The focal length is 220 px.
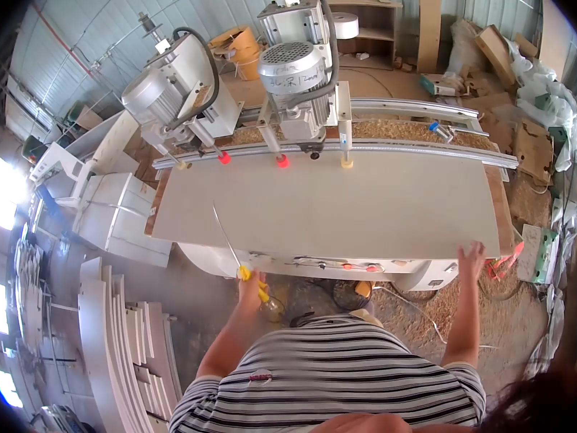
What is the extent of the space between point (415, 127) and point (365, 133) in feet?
0.70

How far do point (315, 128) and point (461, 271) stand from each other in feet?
1.81

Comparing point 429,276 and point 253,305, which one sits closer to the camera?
point 253,305

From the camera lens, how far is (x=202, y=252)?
2.926 feet

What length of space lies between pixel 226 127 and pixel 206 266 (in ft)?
2.00

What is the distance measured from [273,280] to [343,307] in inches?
19.09

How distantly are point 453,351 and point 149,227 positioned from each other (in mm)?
1144

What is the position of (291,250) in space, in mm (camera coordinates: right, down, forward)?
(12, 132, 857)

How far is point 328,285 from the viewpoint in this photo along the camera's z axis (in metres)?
1.33

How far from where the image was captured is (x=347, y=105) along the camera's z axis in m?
0.53

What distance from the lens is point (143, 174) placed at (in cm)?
207.5

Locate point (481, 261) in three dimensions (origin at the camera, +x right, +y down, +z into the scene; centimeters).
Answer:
(52.8, 12.3, 42.2)

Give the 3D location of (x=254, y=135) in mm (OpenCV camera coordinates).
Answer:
(-144, -337, 873)

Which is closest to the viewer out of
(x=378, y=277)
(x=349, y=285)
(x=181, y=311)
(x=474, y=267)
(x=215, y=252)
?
(x=474, y=267)

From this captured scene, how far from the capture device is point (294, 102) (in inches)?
17.32

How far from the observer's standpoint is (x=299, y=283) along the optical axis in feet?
4.48

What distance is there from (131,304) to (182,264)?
0.56 metres

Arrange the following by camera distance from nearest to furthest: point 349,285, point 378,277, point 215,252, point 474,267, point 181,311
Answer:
point 474,267 < point 215,252 < point 378,277 < point 349,285 < point 181,311

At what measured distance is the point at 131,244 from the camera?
127.3 cm

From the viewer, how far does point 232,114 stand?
864 mm

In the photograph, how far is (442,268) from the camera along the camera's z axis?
632 millimetres

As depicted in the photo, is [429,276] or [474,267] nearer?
[474,267]

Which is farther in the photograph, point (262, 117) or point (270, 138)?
point (270, 138)
